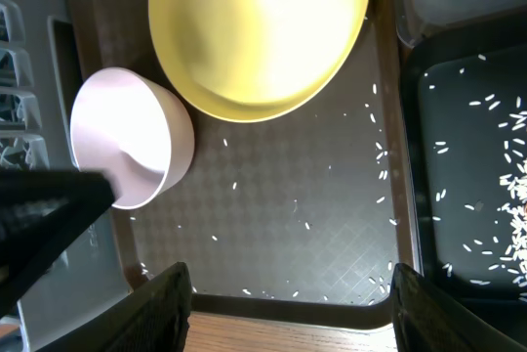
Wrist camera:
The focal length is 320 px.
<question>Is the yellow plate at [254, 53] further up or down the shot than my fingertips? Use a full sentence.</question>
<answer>The yellow plate at [254, 53] is further up in the shot.</answer>
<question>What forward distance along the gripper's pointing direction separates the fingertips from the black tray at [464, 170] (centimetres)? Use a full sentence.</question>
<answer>Along the tool axis, the black tray at [464, 170] sits beyond the tool tip by 12.3 centimetres.</answer>
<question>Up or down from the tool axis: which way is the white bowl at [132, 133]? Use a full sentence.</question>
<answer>To aim directly at the white bowl at [132, 133], the end effector must shift, in its own frame, down.</answer>
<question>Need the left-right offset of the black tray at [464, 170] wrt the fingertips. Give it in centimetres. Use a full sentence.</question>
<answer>The TCP must translate sideways to align with the black tray at [464, 170], by 11.8 centimetres to the right.</answer>
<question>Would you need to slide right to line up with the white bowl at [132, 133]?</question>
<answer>no</answer>
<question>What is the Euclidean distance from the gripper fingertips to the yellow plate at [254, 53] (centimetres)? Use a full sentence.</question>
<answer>Distance from the claw tips to the yellow plate at [254, 53] is estimated at 21.1 centimetres.</answer>
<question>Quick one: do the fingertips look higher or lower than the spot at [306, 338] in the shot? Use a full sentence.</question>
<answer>In the shot, the fingertips appear higher than the spot at [306, 338].</answer>
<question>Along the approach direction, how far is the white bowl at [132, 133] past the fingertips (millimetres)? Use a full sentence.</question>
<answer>The forward distance from the fingertips along the gripper's axis to the white bowl at [132, 133] is 230 millimetres.</answer>
